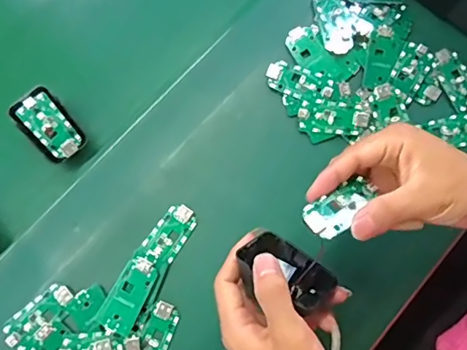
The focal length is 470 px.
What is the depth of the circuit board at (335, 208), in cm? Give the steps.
Opposite edges: (308, 228), (376, 189)
Real size ≈ 5.6 cm
Apparent size = √((376 - 308)² + (228 - 189)²) = 78 px
Distance = focal length × real size / apparent size = 470 × 5.6 / 78 = 33.7 cm
